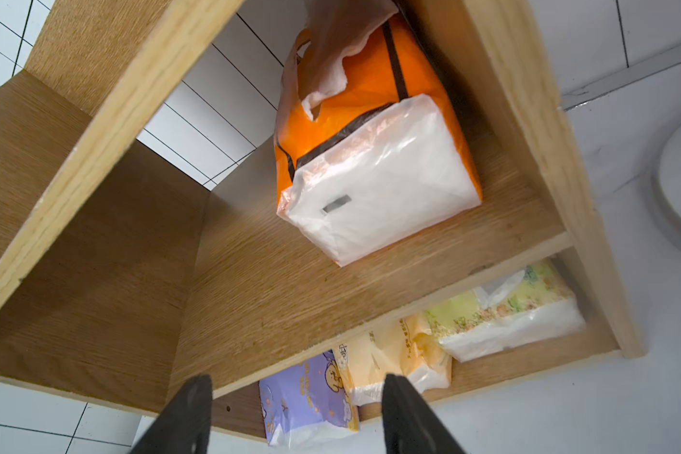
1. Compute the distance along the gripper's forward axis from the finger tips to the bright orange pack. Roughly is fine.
approximately 76 millimeters
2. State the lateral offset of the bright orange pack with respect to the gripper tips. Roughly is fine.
right: 31 millimeters
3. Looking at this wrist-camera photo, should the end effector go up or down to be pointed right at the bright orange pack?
up
